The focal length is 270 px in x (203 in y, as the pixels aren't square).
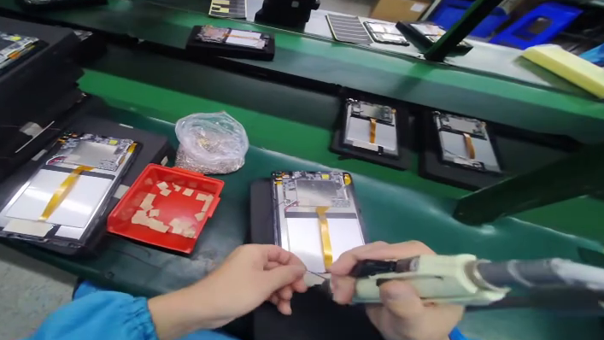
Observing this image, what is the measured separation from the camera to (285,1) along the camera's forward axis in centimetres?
83.3

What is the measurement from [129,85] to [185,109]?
0.138m

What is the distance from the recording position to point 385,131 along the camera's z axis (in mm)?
631

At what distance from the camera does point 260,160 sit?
0.501 metres

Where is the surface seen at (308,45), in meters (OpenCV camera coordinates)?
(0.015, -0.509, 0.842)

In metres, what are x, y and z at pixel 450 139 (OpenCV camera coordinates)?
(0.302, -0.087, 0.662)

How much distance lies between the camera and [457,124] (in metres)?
0.709

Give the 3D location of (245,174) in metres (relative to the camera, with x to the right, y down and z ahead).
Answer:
(-0.102, 0.010, 0.476)

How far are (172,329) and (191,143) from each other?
33.9 centimetres

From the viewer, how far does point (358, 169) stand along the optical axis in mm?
560

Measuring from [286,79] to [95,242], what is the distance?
2.137ft

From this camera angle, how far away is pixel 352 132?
0.602 metres

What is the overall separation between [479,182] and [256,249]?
50.3 centimetres

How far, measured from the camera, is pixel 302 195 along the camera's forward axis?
401 millimetres

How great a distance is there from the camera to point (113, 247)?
334 mm

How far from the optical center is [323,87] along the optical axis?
0.730 meters
